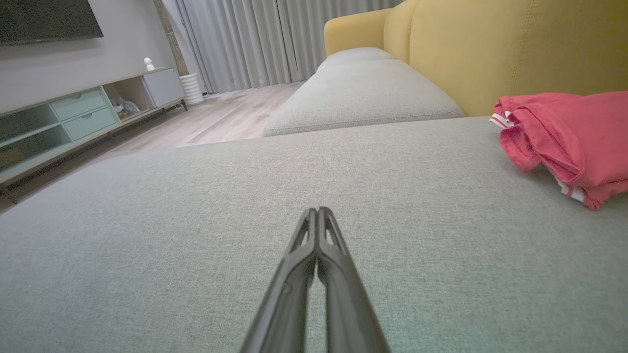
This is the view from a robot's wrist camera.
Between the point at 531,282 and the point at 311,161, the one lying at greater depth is the point at 311,161.
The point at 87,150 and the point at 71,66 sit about 0.70 m from each other.
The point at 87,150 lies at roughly 2.05 m from the camera.
